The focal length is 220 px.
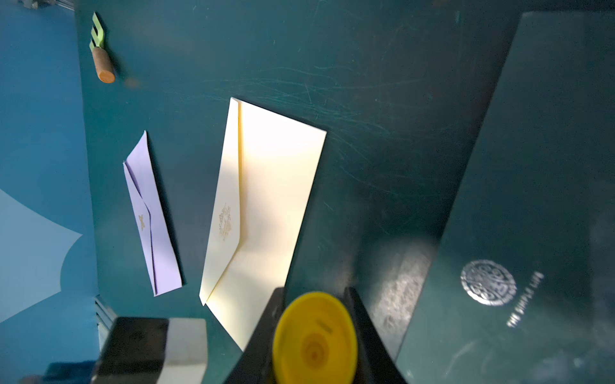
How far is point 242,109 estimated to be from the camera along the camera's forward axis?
198 mm

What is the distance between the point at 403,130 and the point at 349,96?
4.1 centimetres

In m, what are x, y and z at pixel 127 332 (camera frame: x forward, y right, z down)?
(0.106, -0.089, 0.071)

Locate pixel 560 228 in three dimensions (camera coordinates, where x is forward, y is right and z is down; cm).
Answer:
(9.1, 10.7, 2.0)

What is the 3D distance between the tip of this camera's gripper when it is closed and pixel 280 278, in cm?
9.9

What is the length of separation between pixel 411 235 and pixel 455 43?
0.317 feet

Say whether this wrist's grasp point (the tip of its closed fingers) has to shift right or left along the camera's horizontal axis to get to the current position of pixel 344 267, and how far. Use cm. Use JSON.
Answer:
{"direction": "right", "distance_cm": 2.1}

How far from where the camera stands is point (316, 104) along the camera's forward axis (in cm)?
15.5

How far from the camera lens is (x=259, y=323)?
0.080 meters

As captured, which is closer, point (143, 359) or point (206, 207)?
point (143, 359)

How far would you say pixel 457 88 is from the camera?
10.9 centimetres

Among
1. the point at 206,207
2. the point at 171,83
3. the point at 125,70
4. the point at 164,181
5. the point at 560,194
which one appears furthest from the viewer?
the point at 125,70

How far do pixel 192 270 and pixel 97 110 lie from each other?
44.3cm

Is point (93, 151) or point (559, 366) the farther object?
point (93, 151)

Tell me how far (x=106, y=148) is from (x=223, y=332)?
441 millimetres

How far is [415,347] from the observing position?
4.98 inches

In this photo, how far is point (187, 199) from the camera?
10.50 inches

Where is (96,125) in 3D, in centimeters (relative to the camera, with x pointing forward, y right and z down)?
(47.8, -47.0, -11.1)

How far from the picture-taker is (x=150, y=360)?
10.0cm

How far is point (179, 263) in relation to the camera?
292mm

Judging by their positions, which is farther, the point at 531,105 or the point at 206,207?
the point at 206,207

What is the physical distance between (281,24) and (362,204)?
14.3cm

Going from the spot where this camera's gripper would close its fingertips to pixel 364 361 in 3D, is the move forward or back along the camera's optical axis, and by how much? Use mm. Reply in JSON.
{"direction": "back", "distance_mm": 29}

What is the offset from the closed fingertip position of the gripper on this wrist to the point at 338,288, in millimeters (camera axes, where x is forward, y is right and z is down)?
(60, 17, 22)

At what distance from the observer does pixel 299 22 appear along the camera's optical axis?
15.9 centimetres

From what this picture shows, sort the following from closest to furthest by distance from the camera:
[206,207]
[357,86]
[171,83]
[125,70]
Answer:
[357,86] → [206,207] → [171,83] → [125,70]

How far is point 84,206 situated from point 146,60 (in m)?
0.459
